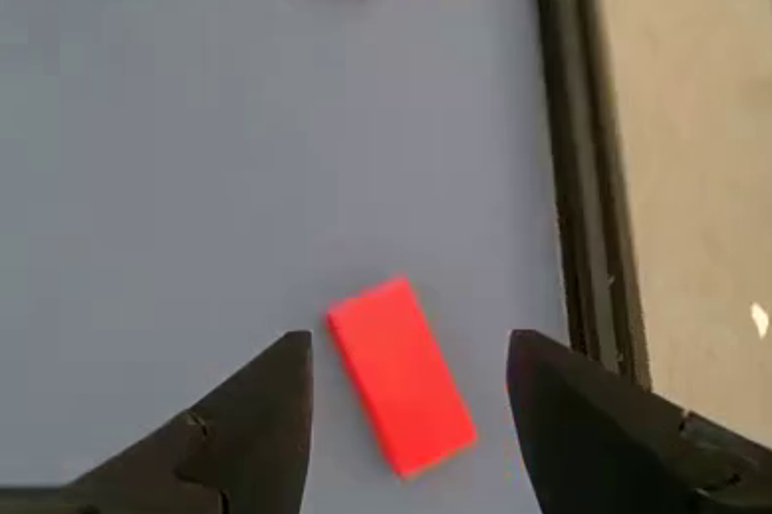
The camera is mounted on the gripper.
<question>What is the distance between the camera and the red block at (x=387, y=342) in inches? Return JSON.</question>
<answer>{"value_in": 8.2}</answer>
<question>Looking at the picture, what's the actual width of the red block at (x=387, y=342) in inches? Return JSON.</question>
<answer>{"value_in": 1.2}</answer>
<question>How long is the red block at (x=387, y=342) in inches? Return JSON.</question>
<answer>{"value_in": 2.3}</answer>
